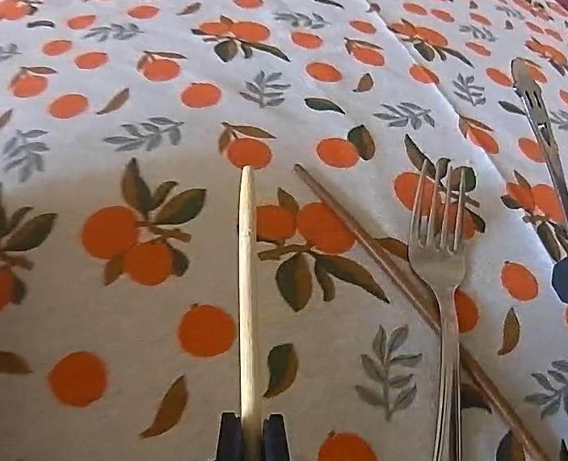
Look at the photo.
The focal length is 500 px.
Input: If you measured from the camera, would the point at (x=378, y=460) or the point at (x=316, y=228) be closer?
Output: The point at (x=378, y=460)
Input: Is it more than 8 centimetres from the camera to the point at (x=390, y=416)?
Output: Yes
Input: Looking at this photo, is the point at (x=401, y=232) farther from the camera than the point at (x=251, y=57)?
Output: No
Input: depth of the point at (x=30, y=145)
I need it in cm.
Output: 22.0 centimetres
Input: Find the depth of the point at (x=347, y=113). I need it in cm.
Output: 26.3 centimetres
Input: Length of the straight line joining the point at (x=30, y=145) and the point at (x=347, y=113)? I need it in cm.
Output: 16.4 centimetres
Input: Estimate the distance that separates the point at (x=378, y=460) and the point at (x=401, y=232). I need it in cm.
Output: 10.1 centimetres
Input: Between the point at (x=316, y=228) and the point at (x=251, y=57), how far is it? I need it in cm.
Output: 13.1 centimetres
